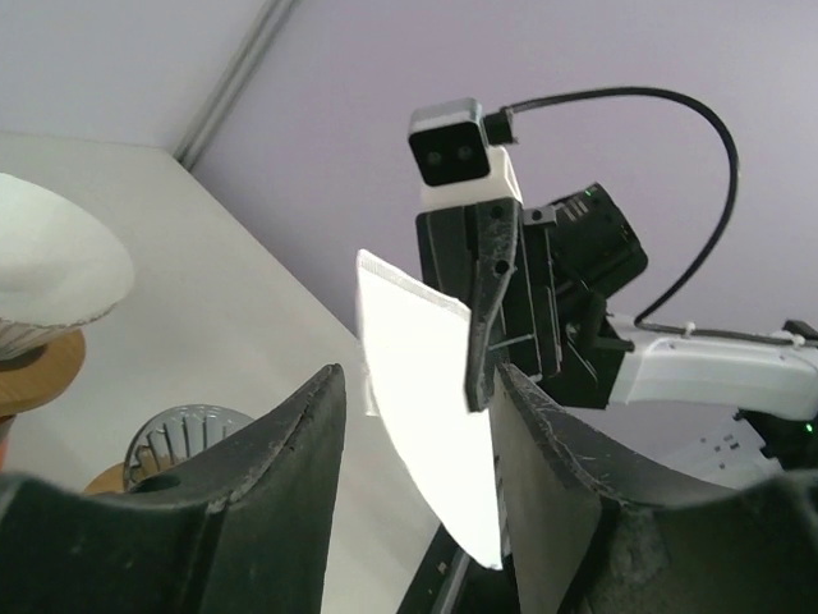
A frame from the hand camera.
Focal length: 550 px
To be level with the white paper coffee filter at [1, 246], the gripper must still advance 12.4 centimeters.
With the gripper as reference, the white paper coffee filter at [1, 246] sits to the left.
